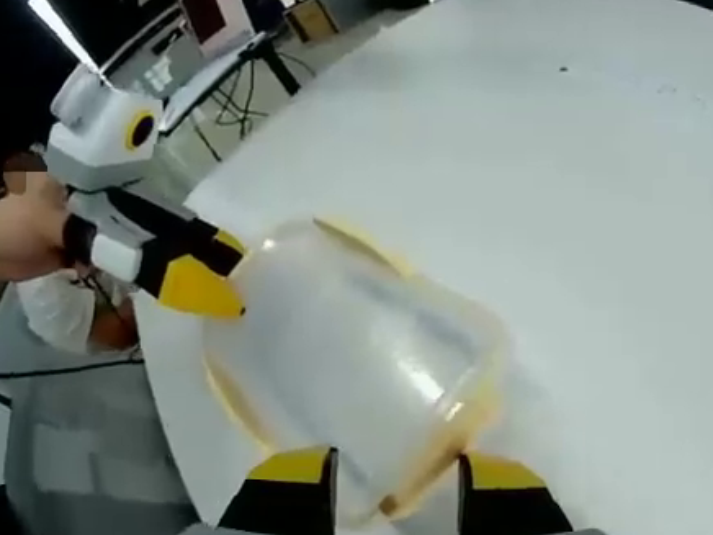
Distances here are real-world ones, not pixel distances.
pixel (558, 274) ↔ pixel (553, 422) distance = 9 cm
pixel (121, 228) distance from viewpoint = 17 cm
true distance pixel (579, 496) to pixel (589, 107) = 33 cm
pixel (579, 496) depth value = 12 cm
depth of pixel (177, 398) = 30 cm
